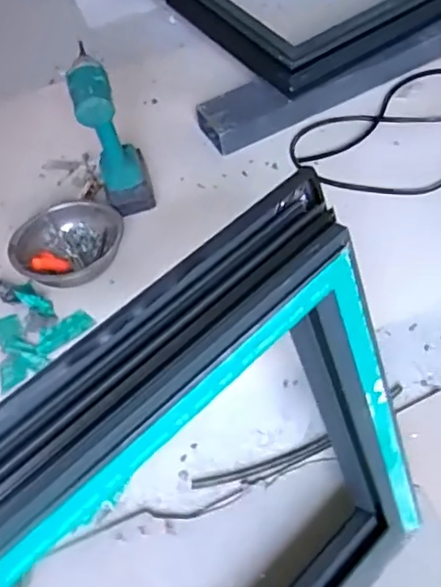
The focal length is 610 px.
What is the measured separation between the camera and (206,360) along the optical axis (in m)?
0.40

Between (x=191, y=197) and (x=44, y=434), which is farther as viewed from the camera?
(x=191, y=197)

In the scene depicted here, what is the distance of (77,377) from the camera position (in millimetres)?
395

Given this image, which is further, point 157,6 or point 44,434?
point 157,6

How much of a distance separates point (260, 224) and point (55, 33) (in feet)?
4.17

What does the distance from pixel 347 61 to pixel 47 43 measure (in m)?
0.76

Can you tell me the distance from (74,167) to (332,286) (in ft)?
2.70

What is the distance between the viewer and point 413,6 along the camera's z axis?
46.32 inches

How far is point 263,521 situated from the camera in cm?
77.0

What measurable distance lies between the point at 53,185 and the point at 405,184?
64.2 cm

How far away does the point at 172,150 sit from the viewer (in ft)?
3.90

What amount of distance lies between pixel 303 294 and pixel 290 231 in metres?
0.05

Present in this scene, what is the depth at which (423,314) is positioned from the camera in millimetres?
915

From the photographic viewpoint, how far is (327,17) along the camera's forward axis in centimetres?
134.7

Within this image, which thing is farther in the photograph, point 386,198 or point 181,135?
point 181,135

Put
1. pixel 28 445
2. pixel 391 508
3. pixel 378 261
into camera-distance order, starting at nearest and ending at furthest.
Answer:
pixel 28 445
pixel 391 508
pixel 378 261

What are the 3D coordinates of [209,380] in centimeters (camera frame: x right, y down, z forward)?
(-0.7, 5.6, 39.9)

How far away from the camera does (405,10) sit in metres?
1.17

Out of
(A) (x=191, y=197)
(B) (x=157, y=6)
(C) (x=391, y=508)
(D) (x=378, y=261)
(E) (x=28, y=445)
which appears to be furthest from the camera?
(B) (x=157, y=6)

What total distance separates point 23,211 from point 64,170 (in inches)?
4.29

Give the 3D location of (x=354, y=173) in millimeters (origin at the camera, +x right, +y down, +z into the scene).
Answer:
(239, -215, 1082)

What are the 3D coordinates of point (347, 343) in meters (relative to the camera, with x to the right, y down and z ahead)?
(0.099, 0.039, 0.477)

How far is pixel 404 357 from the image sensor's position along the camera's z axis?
0.88 m
